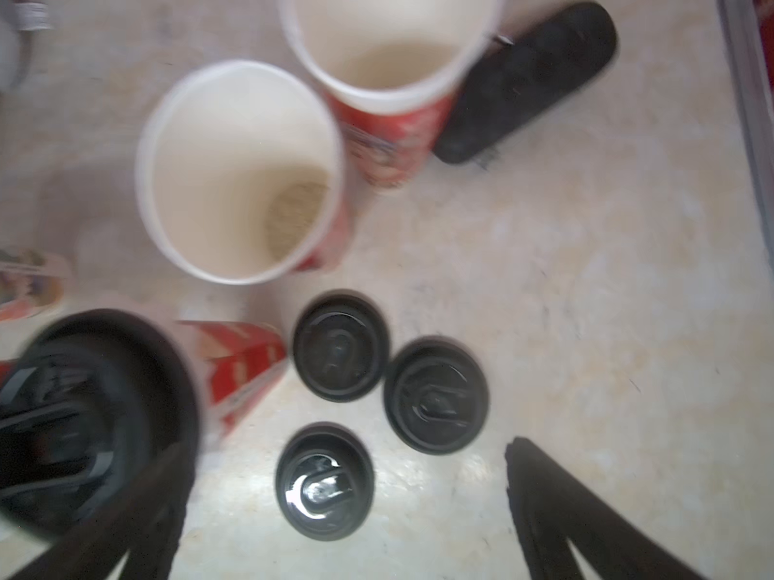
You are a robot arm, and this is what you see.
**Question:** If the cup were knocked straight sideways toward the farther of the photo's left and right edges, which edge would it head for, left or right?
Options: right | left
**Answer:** right

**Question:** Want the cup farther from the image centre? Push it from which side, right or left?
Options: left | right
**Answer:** right

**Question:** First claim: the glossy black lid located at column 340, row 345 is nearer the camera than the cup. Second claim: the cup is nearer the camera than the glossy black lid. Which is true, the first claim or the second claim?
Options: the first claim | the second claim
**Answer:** the second claim

